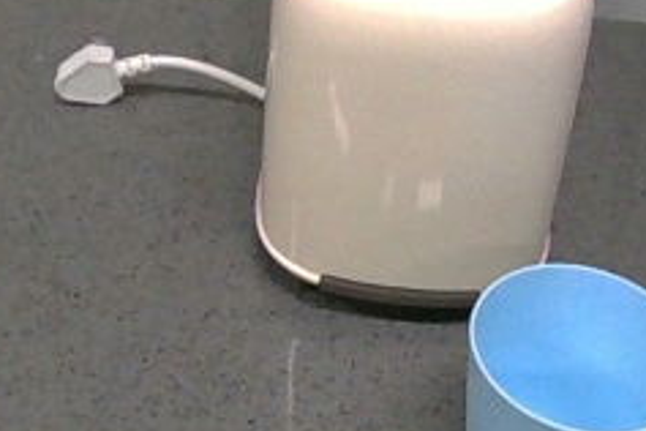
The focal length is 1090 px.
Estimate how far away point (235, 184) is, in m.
0.559
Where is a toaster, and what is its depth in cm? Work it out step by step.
Position in the image: (423, 91)
Endpoints: (271, 39), (581, 67)
Apparent span = √((581 − 271)² + (67 − 39)²) = 311 px
Real span ≈ 12.3 cm
Depth = focal length × real span / apparent span = 1090 × 12.3 / 311 = 43.1 cm
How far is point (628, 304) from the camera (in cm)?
40.0
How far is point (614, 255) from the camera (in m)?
0.532
